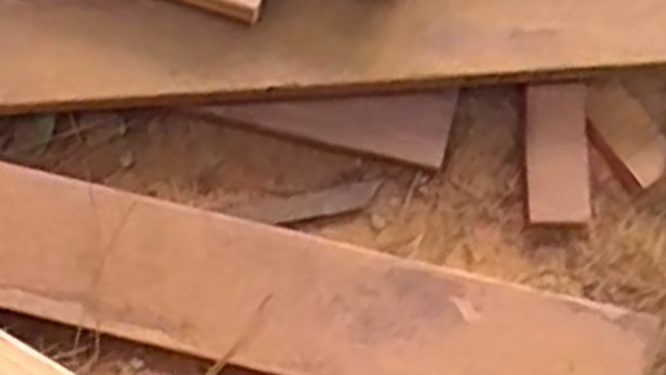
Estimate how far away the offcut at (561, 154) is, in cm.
46.3
